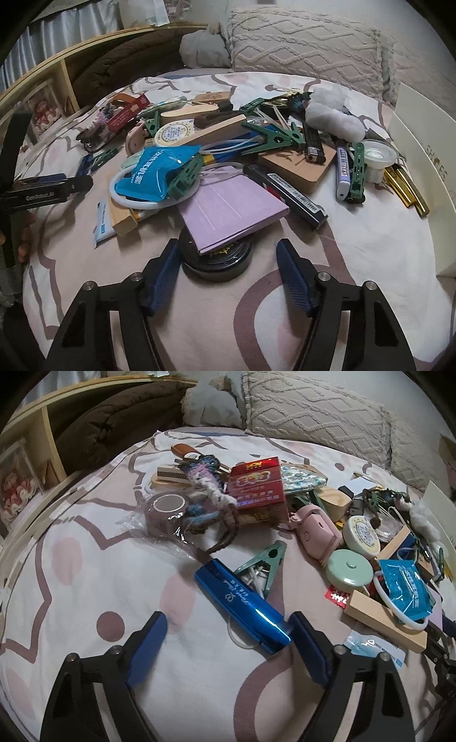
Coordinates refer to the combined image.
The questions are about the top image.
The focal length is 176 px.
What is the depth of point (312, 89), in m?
0.30
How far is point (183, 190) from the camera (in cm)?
11.9
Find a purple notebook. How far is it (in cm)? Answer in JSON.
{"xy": [230, 205], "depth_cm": 11.9}
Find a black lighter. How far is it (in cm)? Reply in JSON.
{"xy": [288, 193], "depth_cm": 12.8}
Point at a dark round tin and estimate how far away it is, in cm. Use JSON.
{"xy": [219, 260], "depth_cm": 9.4}
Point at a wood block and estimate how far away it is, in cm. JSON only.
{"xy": [301, 163], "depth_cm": 15.1}
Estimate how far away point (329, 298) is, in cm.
5.6
